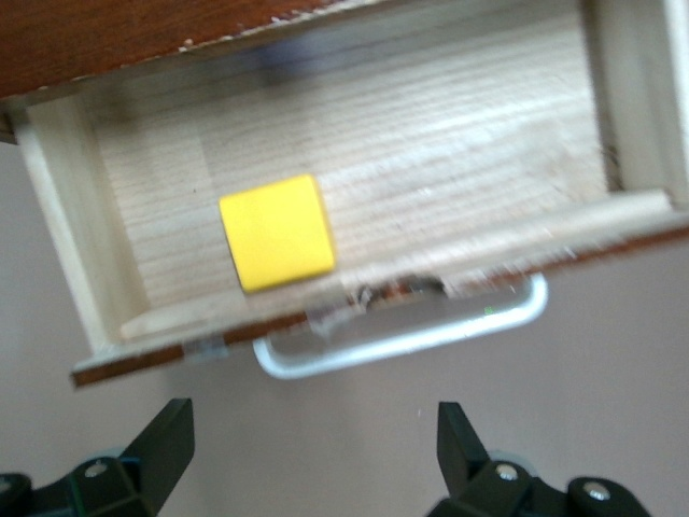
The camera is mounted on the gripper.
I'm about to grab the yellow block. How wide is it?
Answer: About 5.0 centimetres, judging by the image.
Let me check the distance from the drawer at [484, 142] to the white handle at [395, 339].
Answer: It's about 12.9 centimetres.
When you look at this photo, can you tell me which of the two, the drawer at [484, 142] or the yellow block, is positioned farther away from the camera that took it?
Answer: The drawer, I'd say.
